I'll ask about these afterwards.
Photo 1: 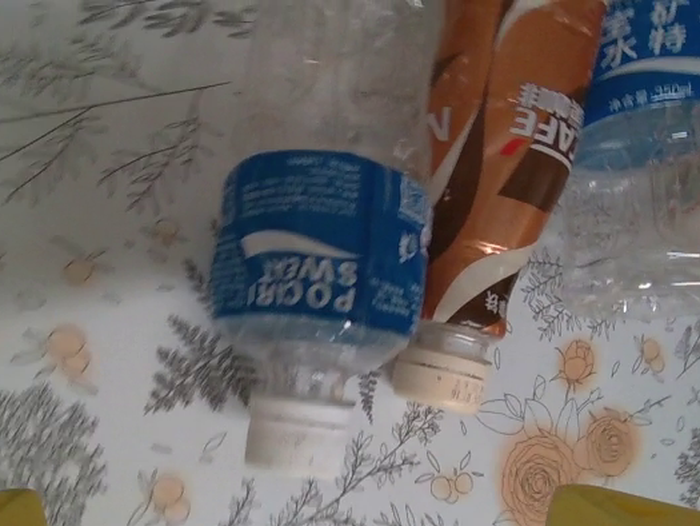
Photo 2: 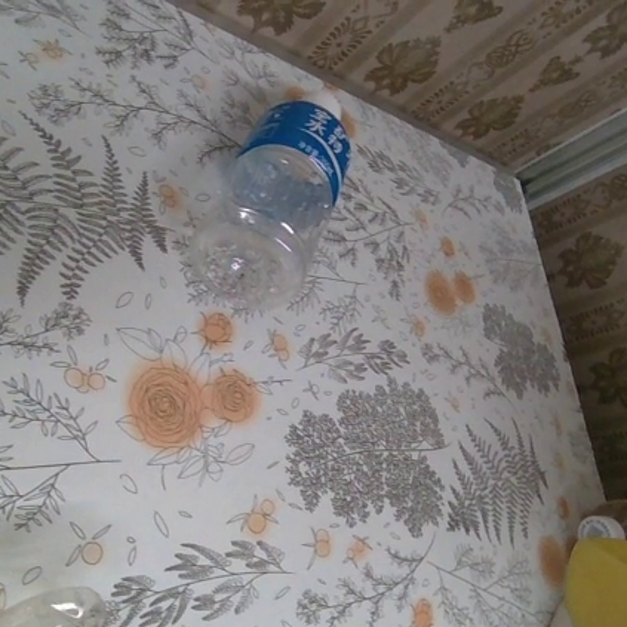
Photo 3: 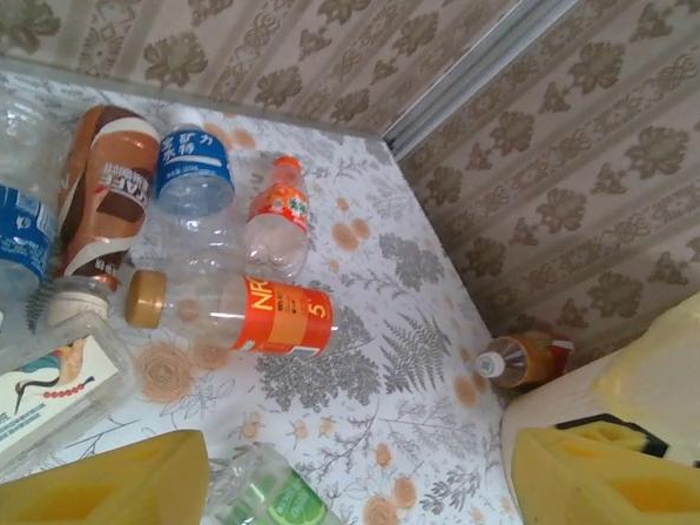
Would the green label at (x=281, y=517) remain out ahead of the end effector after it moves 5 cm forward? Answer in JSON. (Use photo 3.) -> {"answer": true}
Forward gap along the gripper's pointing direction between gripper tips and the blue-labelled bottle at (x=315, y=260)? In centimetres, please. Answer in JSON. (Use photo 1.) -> {"answer_cm": 5.9}
